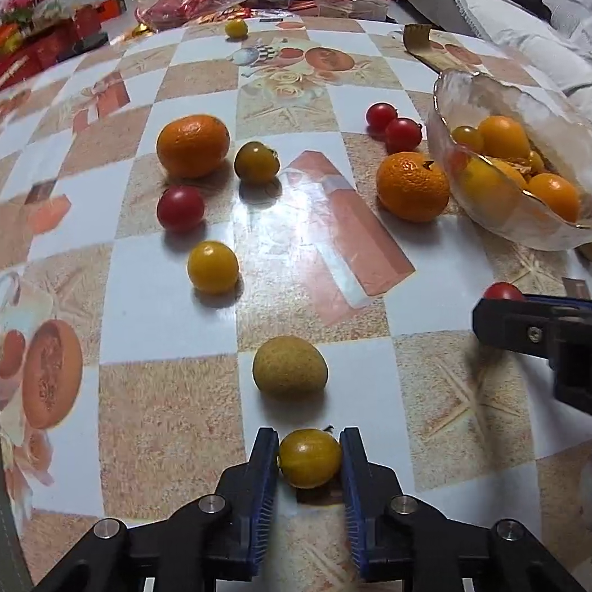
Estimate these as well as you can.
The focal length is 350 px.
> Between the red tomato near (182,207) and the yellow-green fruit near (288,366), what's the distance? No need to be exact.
About 9 centimeters
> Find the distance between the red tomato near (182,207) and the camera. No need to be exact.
About 14 centimeters
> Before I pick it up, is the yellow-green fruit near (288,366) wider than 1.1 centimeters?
Yes
